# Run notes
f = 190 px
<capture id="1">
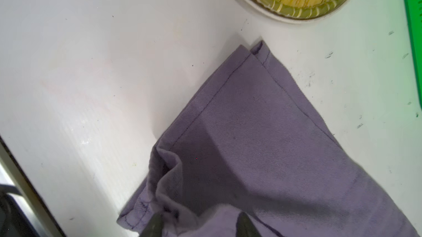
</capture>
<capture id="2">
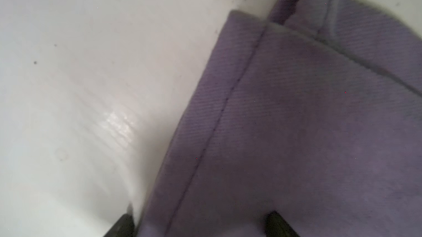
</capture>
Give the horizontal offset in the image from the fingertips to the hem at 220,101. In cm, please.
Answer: right 0.9 centimetres
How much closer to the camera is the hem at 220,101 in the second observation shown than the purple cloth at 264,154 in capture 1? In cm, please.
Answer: 13.4 centimetres
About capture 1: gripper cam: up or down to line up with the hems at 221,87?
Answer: up
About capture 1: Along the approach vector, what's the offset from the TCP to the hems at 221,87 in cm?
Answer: 12.0 centimetres
